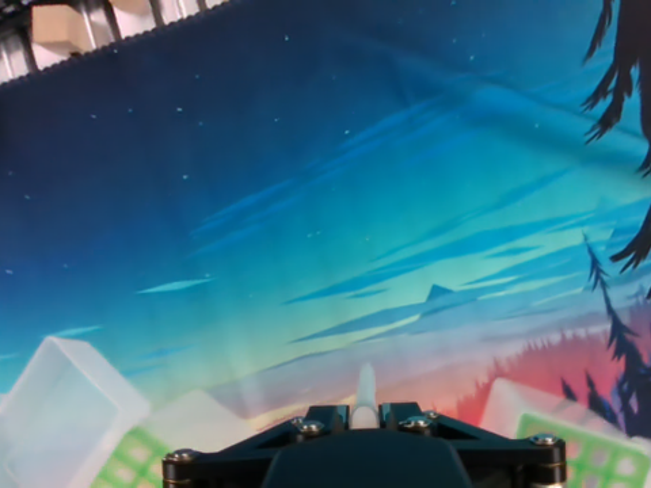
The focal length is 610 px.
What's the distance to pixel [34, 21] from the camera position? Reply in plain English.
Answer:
The distance between the lens and pixel [34, 21] is 53.7 centimetres.
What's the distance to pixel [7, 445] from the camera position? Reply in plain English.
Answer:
The distance between the lens and pixel [7, 445] is 52.1 centimetres.
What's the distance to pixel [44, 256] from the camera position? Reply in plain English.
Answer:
The distance between the lens and pixel [44, 256] is 56.7 centimetres.
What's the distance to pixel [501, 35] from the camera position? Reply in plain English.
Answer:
The distance between the lens and pixel [501, 35] is 52.2 centimetres.
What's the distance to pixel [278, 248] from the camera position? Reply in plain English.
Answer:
The distance between the lens and pixel [278, 248] is 54.4 centimetres.
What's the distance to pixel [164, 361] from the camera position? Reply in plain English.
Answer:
The distance between the lens and pixel [164, 361] is 55.4 centimetres.
